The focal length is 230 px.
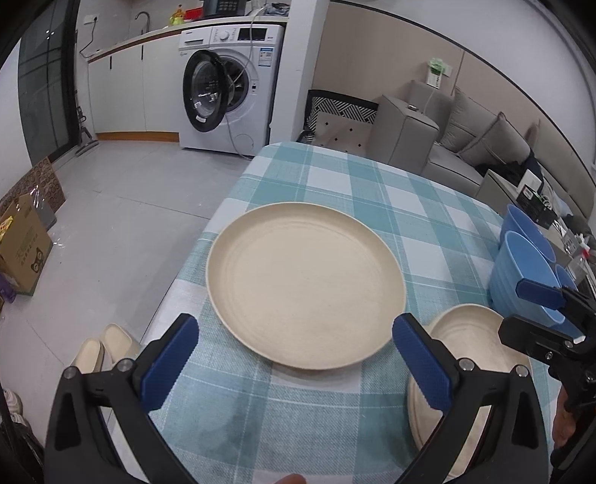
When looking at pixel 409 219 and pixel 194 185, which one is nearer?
pixel 409 219

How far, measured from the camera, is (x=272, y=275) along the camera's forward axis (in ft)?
0.747

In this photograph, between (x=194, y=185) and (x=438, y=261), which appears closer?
(x=438, y=261)

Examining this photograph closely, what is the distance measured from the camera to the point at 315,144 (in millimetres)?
1662

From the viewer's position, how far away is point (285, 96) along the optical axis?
3.558 feet

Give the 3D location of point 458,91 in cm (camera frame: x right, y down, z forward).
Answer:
(105.7, -99.8, 100.1)

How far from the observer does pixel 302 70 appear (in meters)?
0.970

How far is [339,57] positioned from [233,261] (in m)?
1.724

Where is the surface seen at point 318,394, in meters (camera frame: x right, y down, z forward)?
(0.017, 0.122, 0.156)

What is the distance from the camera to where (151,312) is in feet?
2.012

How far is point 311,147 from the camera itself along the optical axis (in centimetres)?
49.1

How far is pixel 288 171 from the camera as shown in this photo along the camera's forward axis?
39.4 centimetres

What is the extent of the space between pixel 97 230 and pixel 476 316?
1287 mm

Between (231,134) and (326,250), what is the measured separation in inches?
49.22

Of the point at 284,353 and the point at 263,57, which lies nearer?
the point at 284,353

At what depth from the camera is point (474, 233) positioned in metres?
0.377

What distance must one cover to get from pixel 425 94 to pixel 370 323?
5.469ft

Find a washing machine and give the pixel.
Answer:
(229,87)

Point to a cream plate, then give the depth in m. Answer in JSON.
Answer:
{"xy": [306, 285], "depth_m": 0.228}
